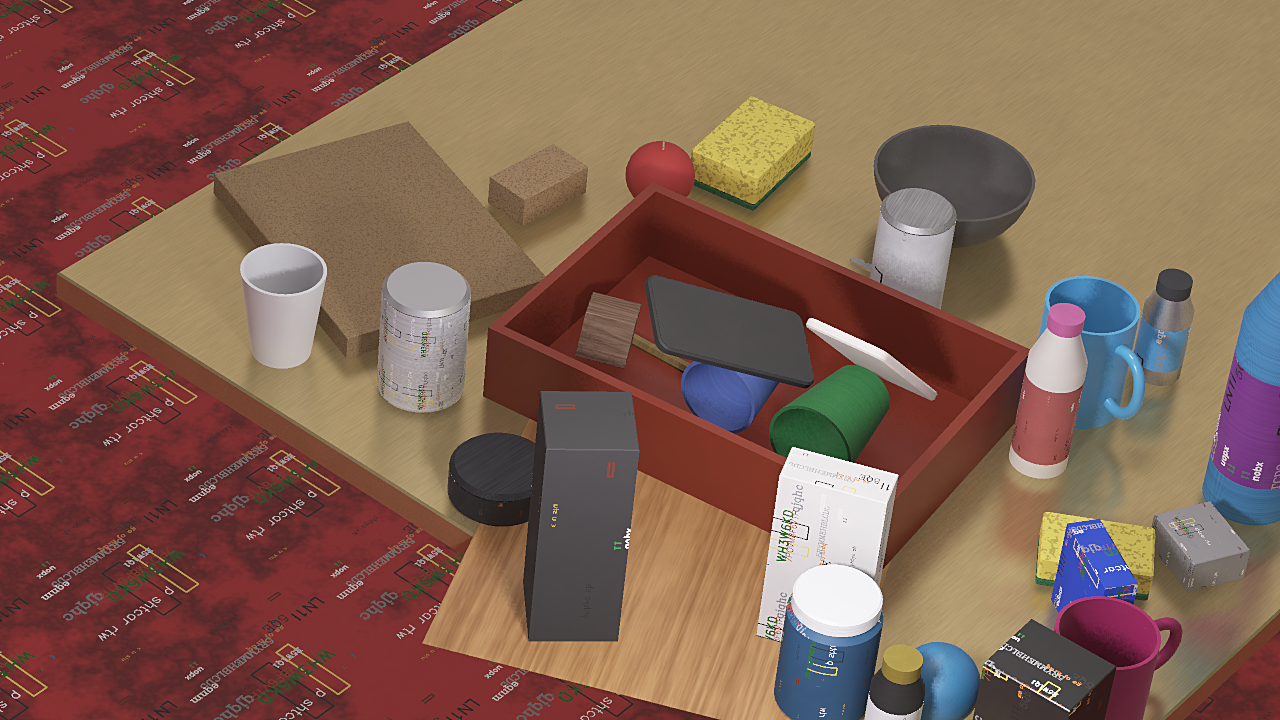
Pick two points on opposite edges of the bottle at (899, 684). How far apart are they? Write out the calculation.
Real span ≈ 4.1 cm
Edges: (872, 680), (925, 689)
Span in pixels = √((925 - 872)² + (689 - 680)²) = 54 px
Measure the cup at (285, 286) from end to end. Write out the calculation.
Real span ≈ 10.5 cm
Edges: (279, 243), (296, 365)
Span in pixels = √((296 - 279)² + (365 - 243)²) = 123 px
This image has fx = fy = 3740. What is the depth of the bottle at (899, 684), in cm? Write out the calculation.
Depth = focal length × real span / span in pixels = 3740 × 4.1 / 54 = 284.0 cm
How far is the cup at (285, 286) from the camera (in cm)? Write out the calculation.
Depth = focal length × real span / span in pixels = 3740 × 10.5 / 123 = 319.3 cm
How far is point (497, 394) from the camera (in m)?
3.153
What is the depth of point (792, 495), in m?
2.865
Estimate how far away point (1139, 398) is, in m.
3.147
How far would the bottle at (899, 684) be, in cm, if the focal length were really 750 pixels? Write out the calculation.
Depth = focal length × real span / span in pixels = 750 × 4.1 / 54 = 56.9 cm
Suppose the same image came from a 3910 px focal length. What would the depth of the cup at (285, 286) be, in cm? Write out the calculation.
Depth = focal length × real span / span in pixels = 3910 × 10.5 / 123 = 333.8 cm
